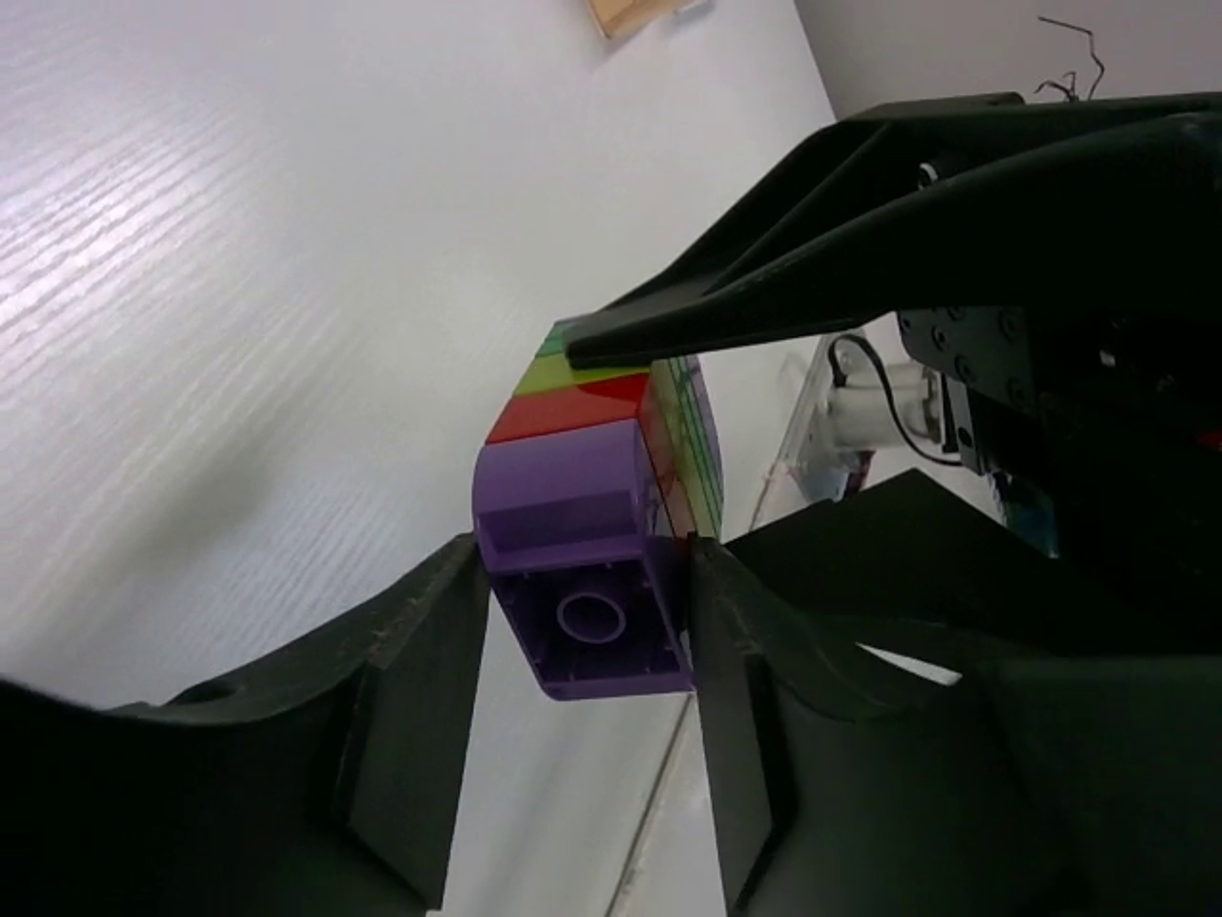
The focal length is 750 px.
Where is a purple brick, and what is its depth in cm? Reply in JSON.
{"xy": [579, 549], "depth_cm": 13.3}
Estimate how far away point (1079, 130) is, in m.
0.102
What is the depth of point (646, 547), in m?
0.131
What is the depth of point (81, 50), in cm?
21.0
